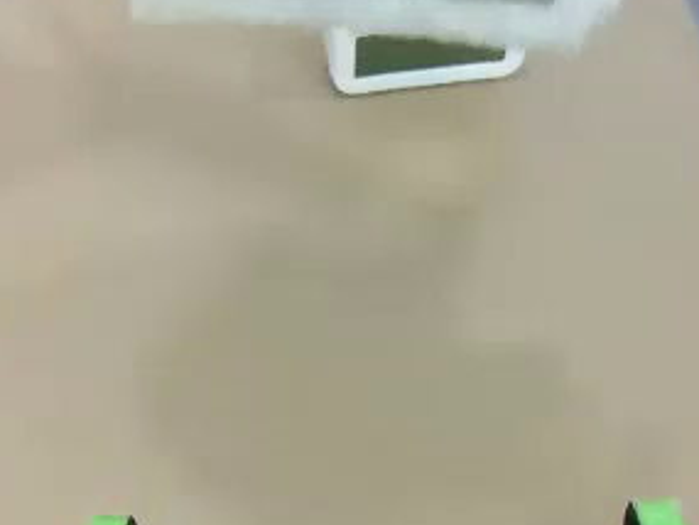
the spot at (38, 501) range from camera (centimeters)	47
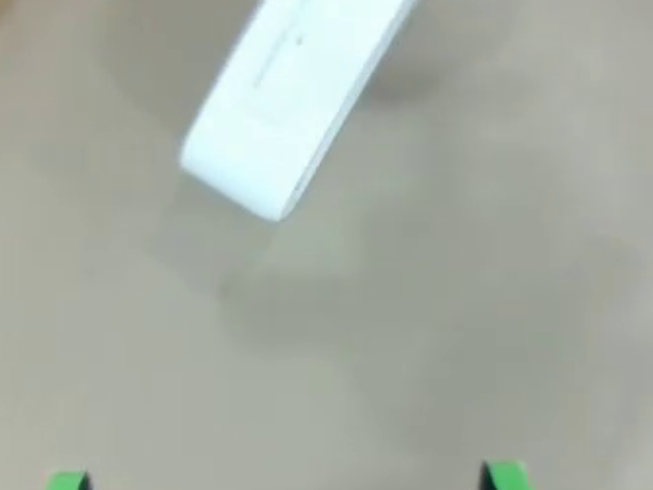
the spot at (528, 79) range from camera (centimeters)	34
